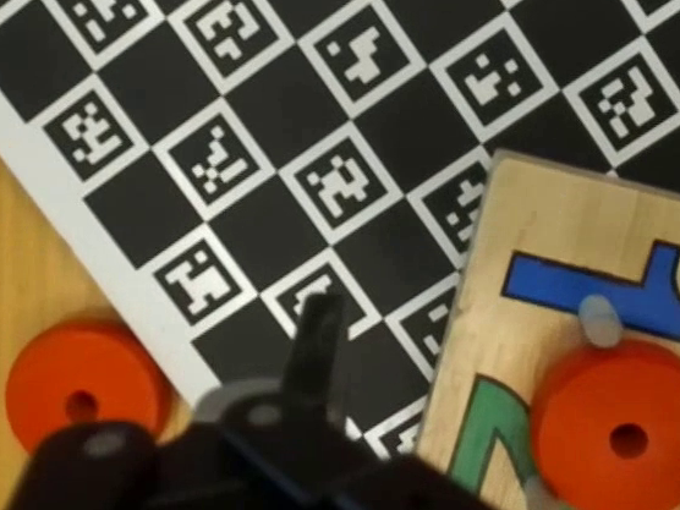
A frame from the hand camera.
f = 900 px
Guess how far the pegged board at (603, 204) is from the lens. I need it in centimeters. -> Approximately 17.2 cm.
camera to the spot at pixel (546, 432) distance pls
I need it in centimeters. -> Approximately 17.5 cm.
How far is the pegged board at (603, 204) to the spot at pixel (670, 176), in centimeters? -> Approximately 2.1 cm.
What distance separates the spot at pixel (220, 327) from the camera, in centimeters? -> Approximately 20.7 cm.
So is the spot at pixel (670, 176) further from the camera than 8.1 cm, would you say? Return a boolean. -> True
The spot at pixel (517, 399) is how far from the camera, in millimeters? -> Approximately 184 mm.
